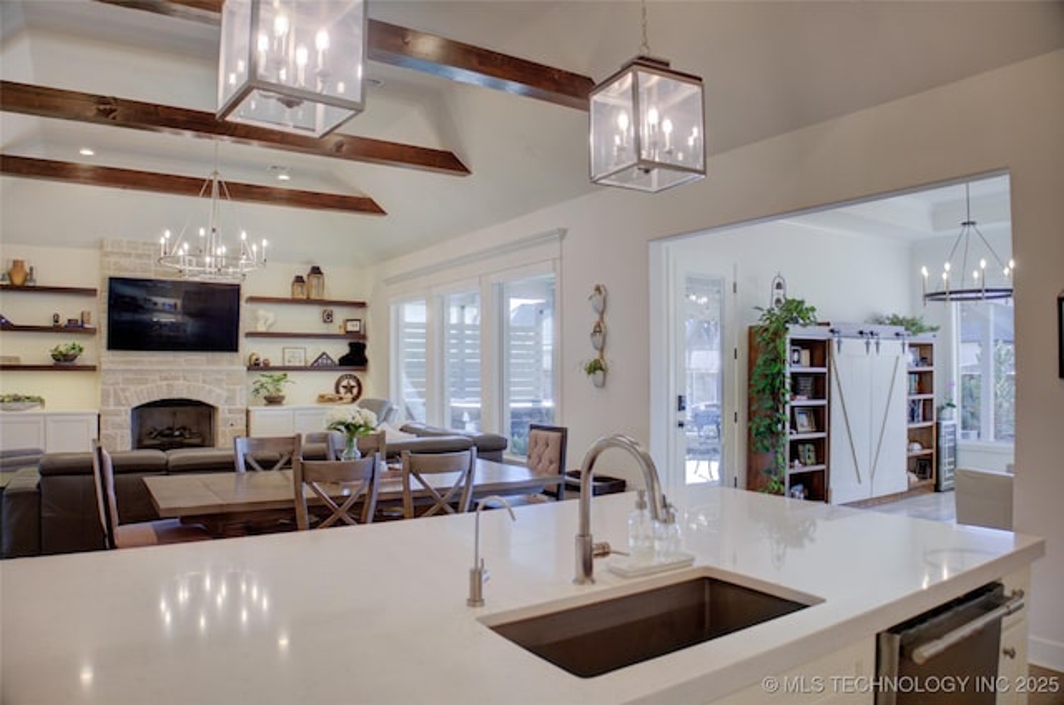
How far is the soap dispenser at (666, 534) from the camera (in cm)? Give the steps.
Edge pixels: (666, 502), (671, 557)
Physical size ≈ 13.2 cm
Apparent size = √((671 - 666)² + (557 - 502)²) = 55 px
Focal length ≈ 700 px
Depth = focal length × physical size / apparent size = 700 × 13.2 / 55 = 168.0 cm
